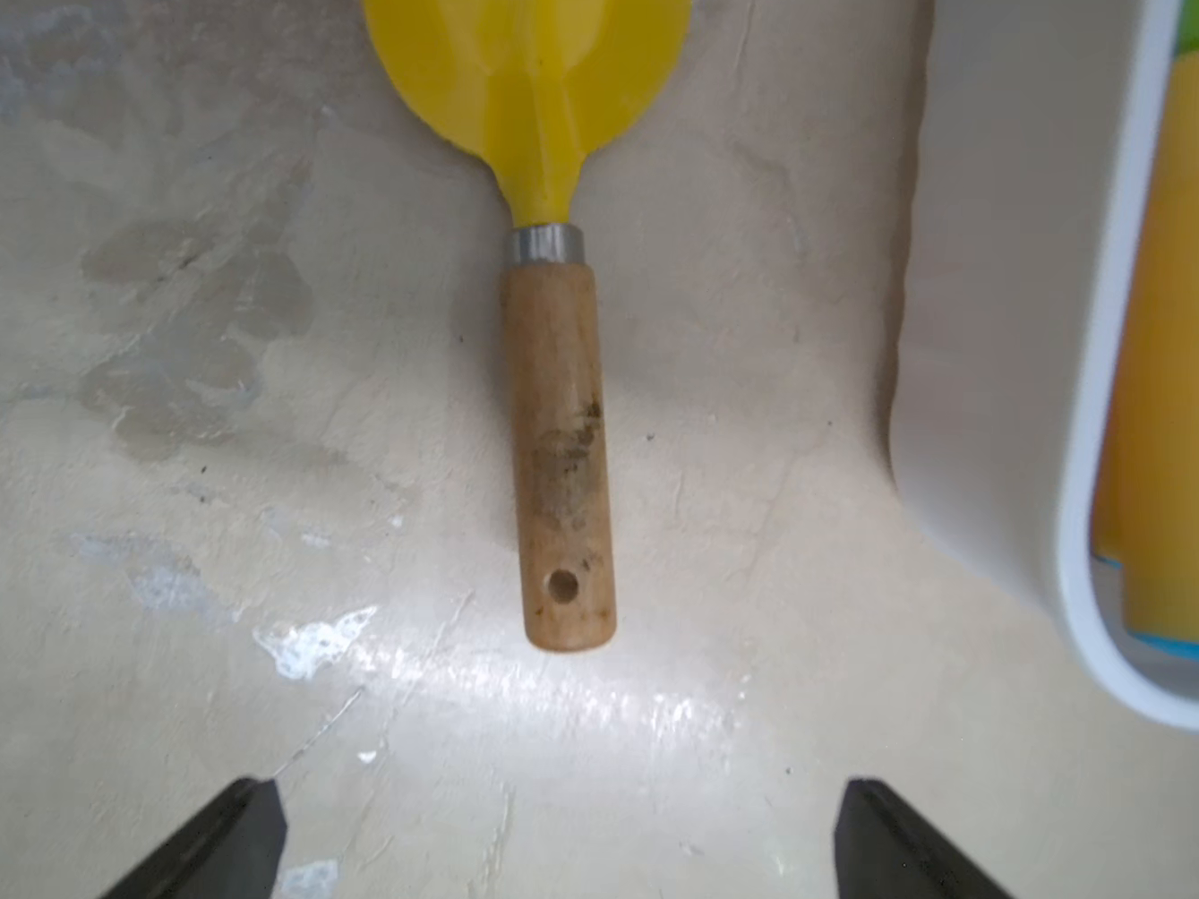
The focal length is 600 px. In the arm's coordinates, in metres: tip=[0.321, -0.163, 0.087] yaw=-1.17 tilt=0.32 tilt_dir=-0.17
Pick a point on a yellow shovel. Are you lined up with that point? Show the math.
Yellow shovel: at (527, 42)
Going straight down, the gripper lands at: (517, 613)
Offset right in the image ≈ 0.003 m
Offset up in the image ≈ 0.124 m
Image right, in the arm's axes = (cos(yaw), sin(yaw)) = (cos(-1.17), sin(-1.17)) = (0.390, -0.921)
Image up, in the arm's axes = (-sin(yaw), cos(yaw)) = (0.921, 0.390)
Move = offset right · image right + offset up · image up = 0.003 · (0.390, -0.921) + 0.124 · (0.921, 0.390) = (0.115, 0.046) m
Goal = tip + move = (0.321, -0.163) + (0.115, 0.046) = (0.436, -0.117) m
Length of the move = √(0.115² + 0.046²) = 0.124 m
Lined up (within 0.02 m)? 0.124 ≥ 0.02, so no
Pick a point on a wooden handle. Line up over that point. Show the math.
Wooden handle: at (551, 347)
Going straight down, the gripper lands at: (517, 613)
Offset right in the image ≈ 0.006 m
Offset up in the image ≈ 0.067 m
Image right, in the arm's axes = (cos(yaw), sin(yaw)) = (cos(-1.17), sin(-1.17)) = (0.390, -0.921)
Image up, in the arm's axes = (-sin(yaw), cos(yaw)) = (0.921, 0.390)
Move = offset right · image right + offset up · image up = 0.006 · (0.390, -0.921) + 0.067 · (0.921, 0.390) = (0.064, 0.021) m
Goal = tip + move = (0.321, -0.163) + (0.064, 0.021) = (0.385, -0.142) m
Length of the move = √(0.064² + 0.021²) = 0.067 m
Lined up already (within 0.02 m)? 0.067 ≥ 0.02, so no
